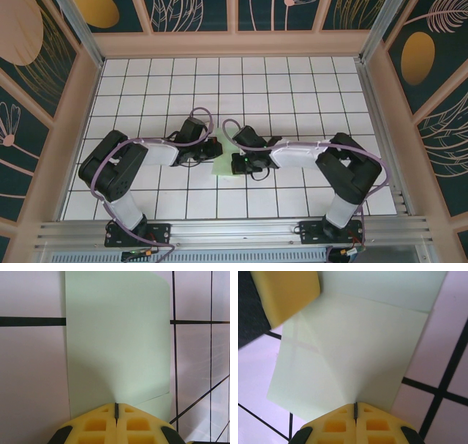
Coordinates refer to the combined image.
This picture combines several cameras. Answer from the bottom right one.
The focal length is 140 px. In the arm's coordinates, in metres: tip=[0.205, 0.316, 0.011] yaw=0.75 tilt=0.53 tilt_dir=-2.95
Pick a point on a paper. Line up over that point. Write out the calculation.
Paper: pixel (356, 350)
Going straight down, the gripper lands at: (358, 408)
Gap right in the image ≈ 0.001 m
Gap up in the image ≈ 0.040 m
Image right, in the arm's axes = (cos(yaw), sin(yaw)) = (cos(0.75), sin(0.75)) = (0.732, 0.682)
Image up, in the arm's axes = (-sin(yaw), cos(yaw)) = (-0.682, 0.732)
Move = gap right × image right + gap up × image up = 0.001 × (0.732, 0.682) + 0.040 × (-0.682, 0.732) = (-0.027, 0.030) m
Target = tip + move = (0.205, 0.316) + (-0.027, 0.030) = (0.178, 0.346) m
Length of the move = √((-0.027)² + 0.030²) = 0.040 m
Lined up before moving (within 0.02 m)? 0.040 ≥ 0.02, so no
